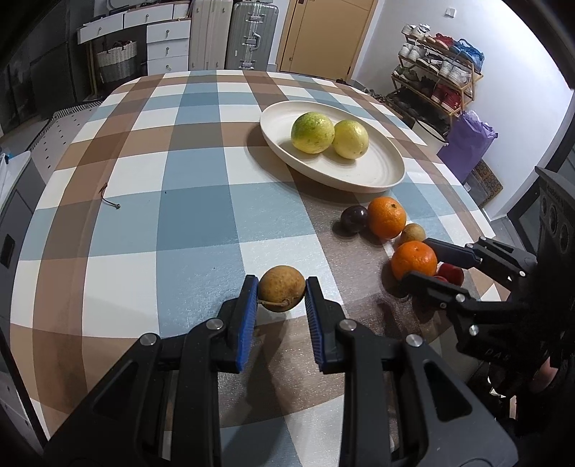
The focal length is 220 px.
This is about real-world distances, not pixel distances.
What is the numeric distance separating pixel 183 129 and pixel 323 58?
2400mm

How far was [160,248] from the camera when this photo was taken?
14.8 cm

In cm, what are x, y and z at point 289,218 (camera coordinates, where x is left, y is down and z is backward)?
(-0.7, -0.5, -19.1)

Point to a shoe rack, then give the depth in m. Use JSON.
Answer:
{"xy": [438, 83], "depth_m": 0.998}

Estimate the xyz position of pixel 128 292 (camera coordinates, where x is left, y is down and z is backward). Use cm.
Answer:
(10.7, 4.8, -12.1)

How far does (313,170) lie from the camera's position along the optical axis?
7.69 inches

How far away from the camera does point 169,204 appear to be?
173 millimetres

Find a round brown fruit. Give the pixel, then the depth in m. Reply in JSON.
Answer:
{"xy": [280, 284], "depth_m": 0.109}

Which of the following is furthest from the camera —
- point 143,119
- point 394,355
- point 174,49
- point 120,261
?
point 174,49

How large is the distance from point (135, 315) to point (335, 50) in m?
2.65

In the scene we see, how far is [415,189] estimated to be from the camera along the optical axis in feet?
0.90

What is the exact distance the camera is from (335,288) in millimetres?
159

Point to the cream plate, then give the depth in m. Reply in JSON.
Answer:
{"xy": [377, 176], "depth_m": 0.258}

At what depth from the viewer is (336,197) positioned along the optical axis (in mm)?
221

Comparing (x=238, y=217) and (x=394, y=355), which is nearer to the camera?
(x=394, y=355)

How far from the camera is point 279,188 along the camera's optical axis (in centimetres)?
21.1

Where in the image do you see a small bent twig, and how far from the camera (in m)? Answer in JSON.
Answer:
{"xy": [109, 203], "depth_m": 0.159}

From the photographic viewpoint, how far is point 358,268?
17.4 centimetres

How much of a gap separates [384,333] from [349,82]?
2761 millimetres

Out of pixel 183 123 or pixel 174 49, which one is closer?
pixel 183 123

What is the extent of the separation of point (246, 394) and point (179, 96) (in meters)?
0.42
